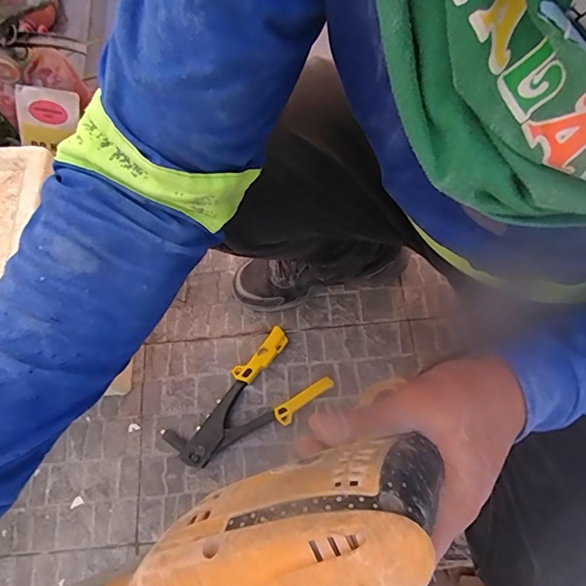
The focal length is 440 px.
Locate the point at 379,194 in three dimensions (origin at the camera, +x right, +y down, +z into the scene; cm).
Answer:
(8.1, -9.2, 41.7)

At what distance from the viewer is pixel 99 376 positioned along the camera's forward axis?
247mm

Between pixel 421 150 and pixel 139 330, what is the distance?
0.602ft

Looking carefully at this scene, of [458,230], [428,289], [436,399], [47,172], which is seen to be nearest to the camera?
[436,399]

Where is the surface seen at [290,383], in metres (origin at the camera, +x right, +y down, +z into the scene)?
(-0.004, 0.148, 0.727)

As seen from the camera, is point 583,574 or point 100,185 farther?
point 583,574

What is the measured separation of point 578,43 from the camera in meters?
0.14

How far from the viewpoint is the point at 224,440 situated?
70.0 centimetres

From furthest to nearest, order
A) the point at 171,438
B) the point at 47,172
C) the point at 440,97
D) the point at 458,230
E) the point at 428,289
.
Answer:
the point at 428,289 > the point at 171,438 > the point at 47,172 > the point at 458,230 > the point at 440,97

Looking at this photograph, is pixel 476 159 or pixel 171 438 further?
pixel 171 438

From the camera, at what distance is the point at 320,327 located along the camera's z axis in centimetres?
76.4

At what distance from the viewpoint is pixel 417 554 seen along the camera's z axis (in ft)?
0.57

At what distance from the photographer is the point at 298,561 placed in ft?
0.58

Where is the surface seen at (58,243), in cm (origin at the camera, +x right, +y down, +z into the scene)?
(-12.1, -2.6, 23.0)

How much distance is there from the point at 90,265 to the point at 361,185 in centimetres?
25.7

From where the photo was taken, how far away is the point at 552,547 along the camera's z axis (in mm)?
364

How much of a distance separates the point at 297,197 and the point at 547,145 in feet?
0.82

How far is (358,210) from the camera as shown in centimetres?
42.6

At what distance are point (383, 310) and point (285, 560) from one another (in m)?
0.62

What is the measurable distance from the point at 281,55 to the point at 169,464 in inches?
24.91

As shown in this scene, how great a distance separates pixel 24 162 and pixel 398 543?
1.685ft

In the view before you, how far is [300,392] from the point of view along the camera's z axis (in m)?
0.71

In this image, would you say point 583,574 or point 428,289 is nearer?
point 583,574
